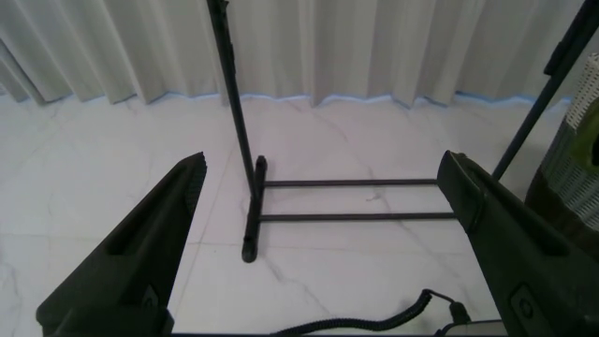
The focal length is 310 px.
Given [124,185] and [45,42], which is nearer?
[124,185]

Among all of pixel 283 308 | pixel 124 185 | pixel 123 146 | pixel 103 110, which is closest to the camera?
pixel 283 308

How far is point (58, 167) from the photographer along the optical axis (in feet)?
3.718

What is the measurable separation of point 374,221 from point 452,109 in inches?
29.81

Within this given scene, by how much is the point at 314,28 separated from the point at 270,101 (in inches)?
15.41

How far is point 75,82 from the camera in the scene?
1.398 m

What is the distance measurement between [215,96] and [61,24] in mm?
667

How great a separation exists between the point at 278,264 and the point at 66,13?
1.267 metres

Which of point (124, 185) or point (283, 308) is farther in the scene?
point (124, 185)

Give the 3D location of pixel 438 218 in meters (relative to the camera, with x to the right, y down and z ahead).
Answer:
(0.426, 0.153, 0.920)

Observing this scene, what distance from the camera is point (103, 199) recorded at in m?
1.015

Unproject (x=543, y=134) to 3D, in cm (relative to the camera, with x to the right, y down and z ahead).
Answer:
(98.8, -13.7, 121.6)

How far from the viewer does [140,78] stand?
53.95 inches

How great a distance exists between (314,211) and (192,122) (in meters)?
0.712

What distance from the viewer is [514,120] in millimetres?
1285

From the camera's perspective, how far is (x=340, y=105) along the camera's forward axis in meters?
1.400

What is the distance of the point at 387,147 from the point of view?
1.182 metres

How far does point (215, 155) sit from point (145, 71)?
0.581m

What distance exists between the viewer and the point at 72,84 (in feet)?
4.571

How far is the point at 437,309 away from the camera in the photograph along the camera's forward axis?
0.739 meters

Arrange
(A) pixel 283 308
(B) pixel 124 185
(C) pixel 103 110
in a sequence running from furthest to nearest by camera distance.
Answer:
(C) pixel 103 110, (B) pixel 124 185, (A) pixel 283 308

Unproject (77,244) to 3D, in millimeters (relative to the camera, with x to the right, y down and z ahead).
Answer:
(-658, 228, 894)
